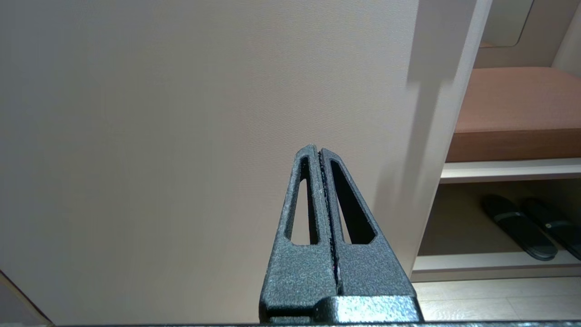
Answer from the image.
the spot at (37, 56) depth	16.3 in
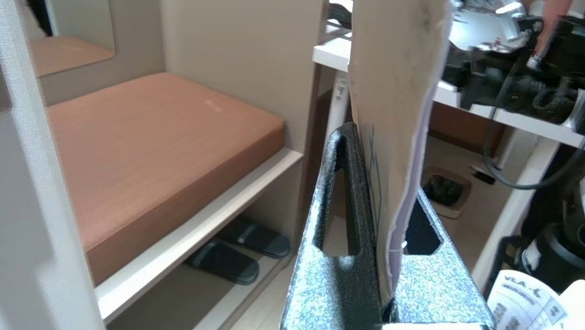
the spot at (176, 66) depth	45.8 in
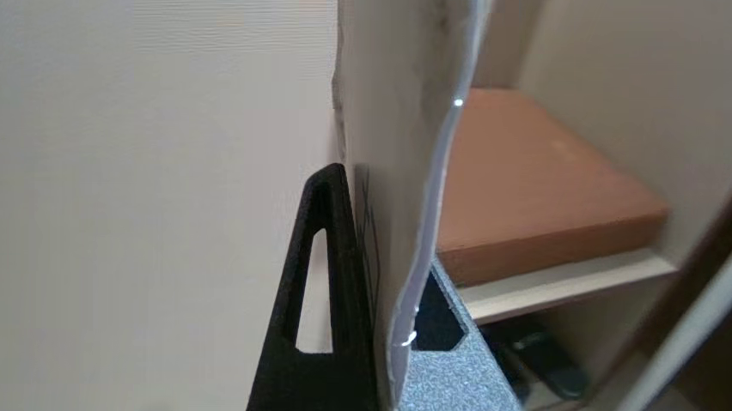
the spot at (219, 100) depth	12.6 in
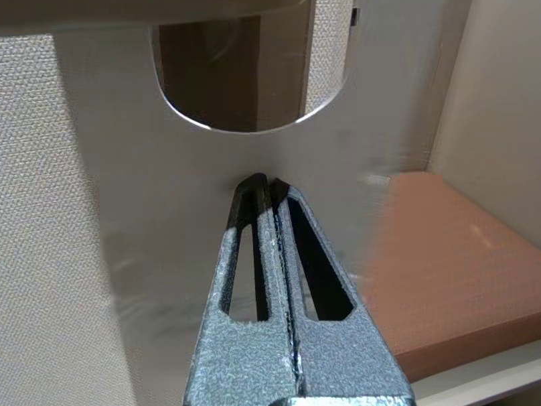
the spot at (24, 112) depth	5.3 in
